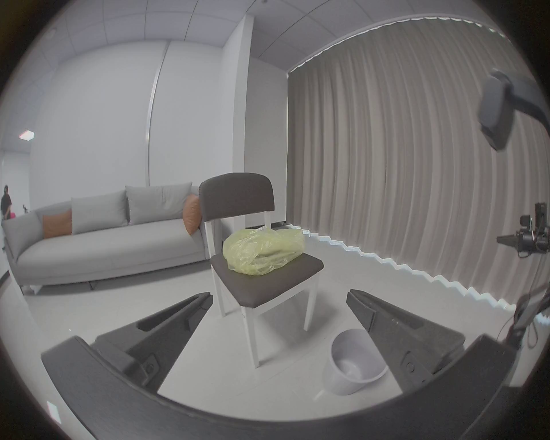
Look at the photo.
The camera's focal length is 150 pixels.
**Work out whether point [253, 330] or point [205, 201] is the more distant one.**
Point [205, 201] is further away.

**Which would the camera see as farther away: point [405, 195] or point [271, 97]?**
Point [271, 97] is deeper.

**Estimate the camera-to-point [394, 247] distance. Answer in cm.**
About 129 cm from the camera.

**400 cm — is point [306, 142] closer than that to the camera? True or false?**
true

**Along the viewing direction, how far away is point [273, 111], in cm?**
Point [273, 111] sits about 209 cm away.

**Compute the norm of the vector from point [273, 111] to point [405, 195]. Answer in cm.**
Estimated: 223 cm.

